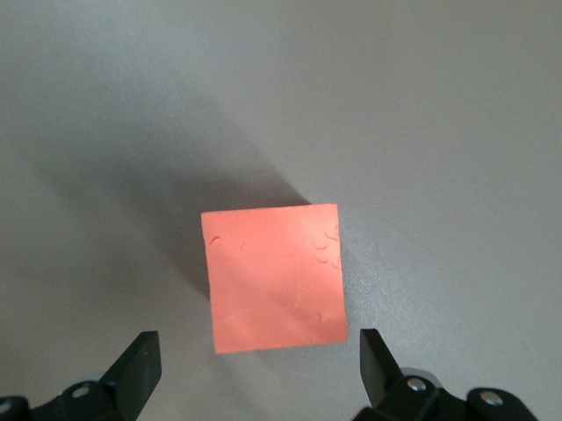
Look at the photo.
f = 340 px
Which direction, up or down in its own view, must the hand go to point right at the orange block?
Should be up.

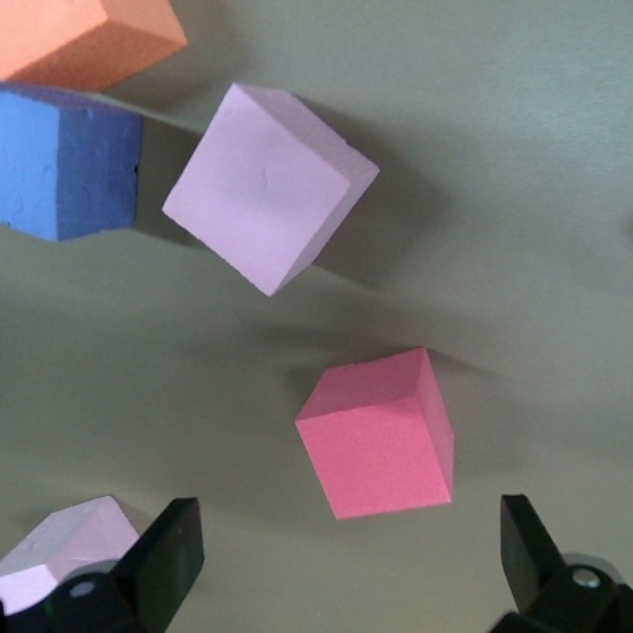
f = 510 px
Which direction, up or down in its own view, must the hand go to point right at the orange block seen at column 75, row 45?
Should be up.

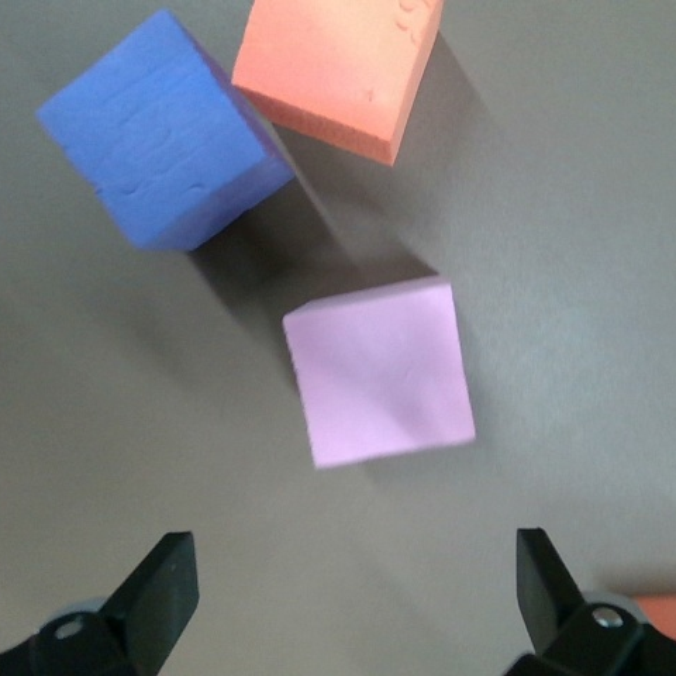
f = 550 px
Which direction, up or down in its own view, must the hand go to point right at the orange block seen at column 331, row 69?
Should be up.

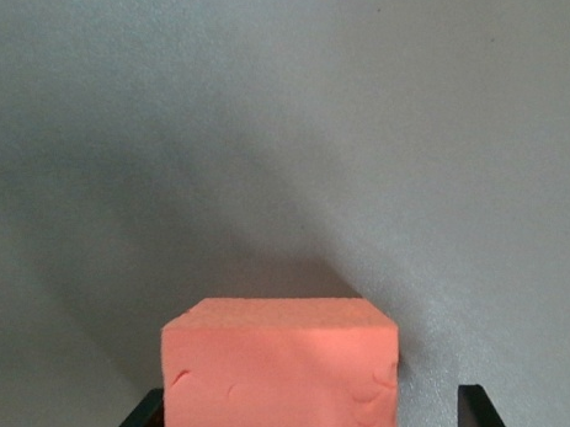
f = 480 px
Which direction, up or down in its own view, must the hand go to point right at the orange block?
Should be up.

